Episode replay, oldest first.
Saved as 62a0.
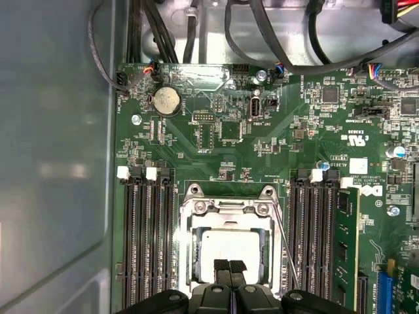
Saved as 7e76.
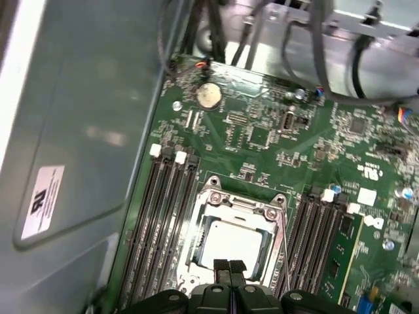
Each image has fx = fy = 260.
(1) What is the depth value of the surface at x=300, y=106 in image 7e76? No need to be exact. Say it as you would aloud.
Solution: Twenty-one centimetres.
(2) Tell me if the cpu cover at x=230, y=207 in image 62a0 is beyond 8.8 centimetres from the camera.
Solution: Yes.
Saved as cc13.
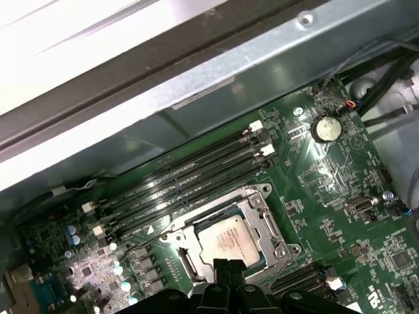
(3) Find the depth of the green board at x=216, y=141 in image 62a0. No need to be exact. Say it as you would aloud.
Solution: Twenty centimetres.
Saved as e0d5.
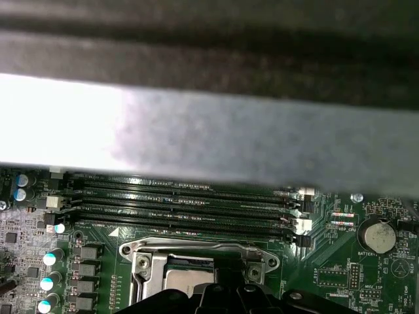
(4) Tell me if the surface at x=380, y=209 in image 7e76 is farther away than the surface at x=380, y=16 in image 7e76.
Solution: Yes.
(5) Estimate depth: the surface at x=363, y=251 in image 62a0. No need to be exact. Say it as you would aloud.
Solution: Nineteen centimetres.
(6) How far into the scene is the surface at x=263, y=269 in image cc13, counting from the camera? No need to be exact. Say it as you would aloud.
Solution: Twenty-one centimetres.
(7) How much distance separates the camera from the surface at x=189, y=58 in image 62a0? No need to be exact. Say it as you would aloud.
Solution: Twenty-one centimetres.
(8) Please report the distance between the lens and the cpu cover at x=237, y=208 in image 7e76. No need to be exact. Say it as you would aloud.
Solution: Twenty-one centimetres.
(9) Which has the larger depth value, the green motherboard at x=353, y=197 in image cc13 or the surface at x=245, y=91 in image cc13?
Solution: The green motherboard at x=353, y=197 in image cc13.
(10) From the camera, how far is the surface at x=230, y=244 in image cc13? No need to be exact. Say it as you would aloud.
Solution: Twenty-one centimetres.
